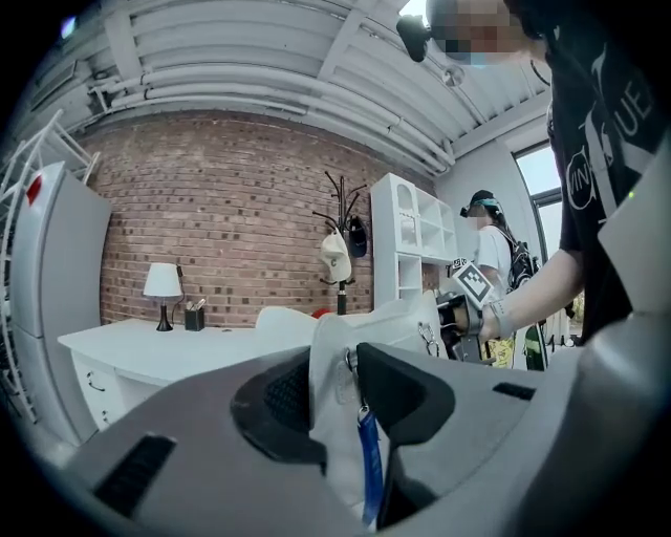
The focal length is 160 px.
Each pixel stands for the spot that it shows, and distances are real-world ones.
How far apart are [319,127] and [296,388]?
189.4 centimetres

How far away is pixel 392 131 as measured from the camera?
125.8 cm

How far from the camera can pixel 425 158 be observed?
5.038 ft

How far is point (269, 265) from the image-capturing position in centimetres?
101.0

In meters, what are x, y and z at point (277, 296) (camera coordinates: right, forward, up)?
(-0.397, 1.011, -0.190)

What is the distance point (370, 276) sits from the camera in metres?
1.336

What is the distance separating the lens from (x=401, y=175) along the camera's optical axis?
1.670m

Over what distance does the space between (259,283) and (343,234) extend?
0.628m

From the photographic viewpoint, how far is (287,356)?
8.8cm

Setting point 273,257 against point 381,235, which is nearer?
point 273,257

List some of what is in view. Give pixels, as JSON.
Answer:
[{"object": "blue strap", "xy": [367, 466]}]

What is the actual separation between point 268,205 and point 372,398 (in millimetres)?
1199

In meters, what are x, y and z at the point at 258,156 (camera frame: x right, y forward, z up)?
(-0.613, 1.015, 0.871)

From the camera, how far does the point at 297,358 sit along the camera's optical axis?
8.8cm

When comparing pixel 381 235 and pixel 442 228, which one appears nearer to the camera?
pixel 381 235

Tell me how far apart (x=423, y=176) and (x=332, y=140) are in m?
1.379

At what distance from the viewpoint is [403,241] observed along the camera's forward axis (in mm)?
1102

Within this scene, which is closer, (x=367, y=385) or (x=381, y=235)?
(x=367, y=385)
